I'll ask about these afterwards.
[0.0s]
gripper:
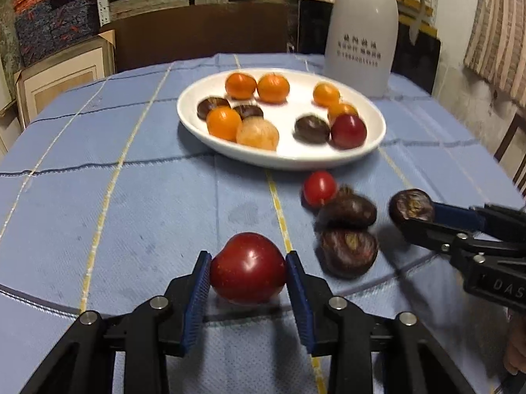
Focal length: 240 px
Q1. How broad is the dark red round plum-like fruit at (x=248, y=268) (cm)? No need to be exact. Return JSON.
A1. {"result_cm": 4}

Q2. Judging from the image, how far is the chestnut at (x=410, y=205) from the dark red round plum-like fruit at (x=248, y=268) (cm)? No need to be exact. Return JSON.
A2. {"result_cm": 13}

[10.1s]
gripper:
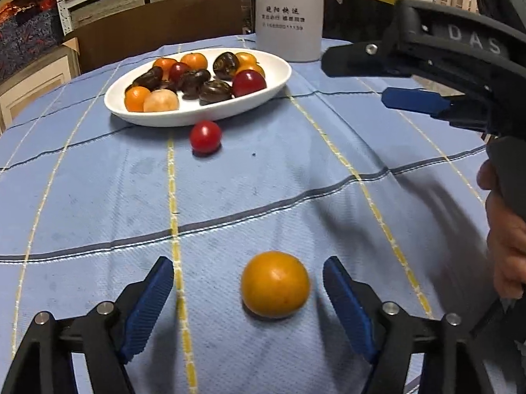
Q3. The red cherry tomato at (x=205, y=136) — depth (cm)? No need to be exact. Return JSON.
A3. {"result_cm": 20}

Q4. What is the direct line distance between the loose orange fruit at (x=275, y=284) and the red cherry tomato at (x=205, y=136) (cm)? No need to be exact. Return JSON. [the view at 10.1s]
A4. {"result_cm": 15}

